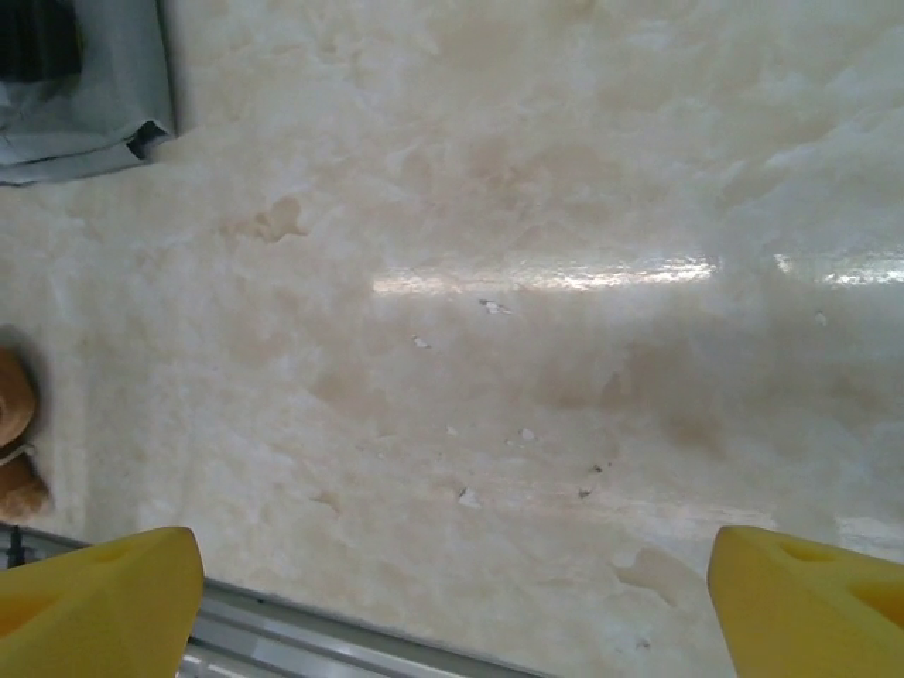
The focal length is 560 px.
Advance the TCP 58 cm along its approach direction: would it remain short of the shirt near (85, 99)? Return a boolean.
false

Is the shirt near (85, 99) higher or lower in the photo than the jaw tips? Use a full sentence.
The shirt near (85, 99) is higher in the photo.

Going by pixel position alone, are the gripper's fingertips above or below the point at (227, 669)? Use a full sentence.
The gripper's fingertips appear above the point at (227, 669) in the 2D image.

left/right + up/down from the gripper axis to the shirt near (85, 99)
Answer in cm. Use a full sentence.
The in-plane displacement from the gripper axis to the shirt near (85, 99) amounts to 25.9 cm to the left and 6.0 cm up.

